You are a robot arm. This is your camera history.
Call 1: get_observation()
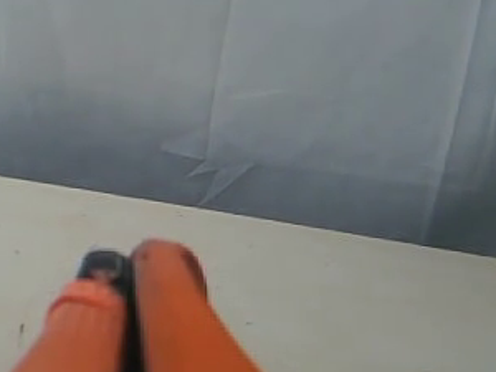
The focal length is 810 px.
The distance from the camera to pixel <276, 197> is 811 mm.
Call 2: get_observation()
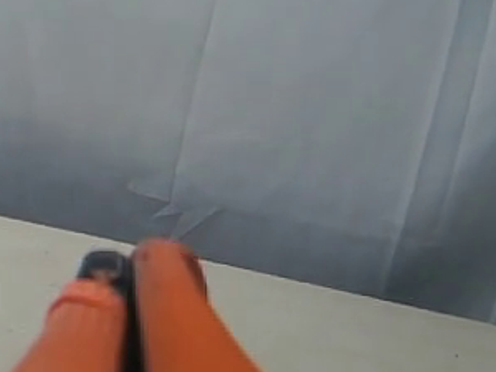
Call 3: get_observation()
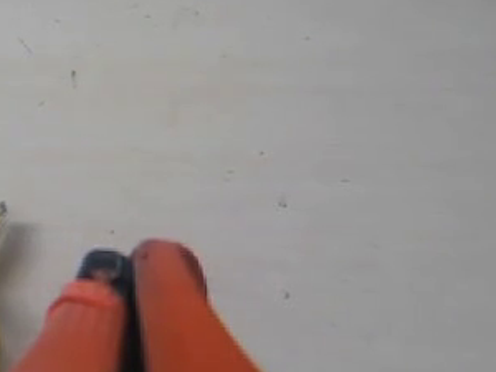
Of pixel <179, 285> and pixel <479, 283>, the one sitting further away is pixel <479, 283>.
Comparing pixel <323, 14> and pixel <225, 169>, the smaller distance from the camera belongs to pixel <225, 169>.
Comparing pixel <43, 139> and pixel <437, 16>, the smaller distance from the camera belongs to pixel <43, 139>.
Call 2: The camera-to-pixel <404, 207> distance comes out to 788 mm.
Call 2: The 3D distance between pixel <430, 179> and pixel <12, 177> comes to 392 mm.
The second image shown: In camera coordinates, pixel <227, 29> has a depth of 698 mm.
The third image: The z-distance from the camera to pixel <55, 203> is 421 mm.
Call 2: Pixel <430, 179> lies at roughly 771 mm from the camera.
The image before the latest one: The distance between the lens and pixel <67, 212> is 800 mm.
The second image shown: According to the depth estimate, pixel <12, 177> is 780 mm from the camera.
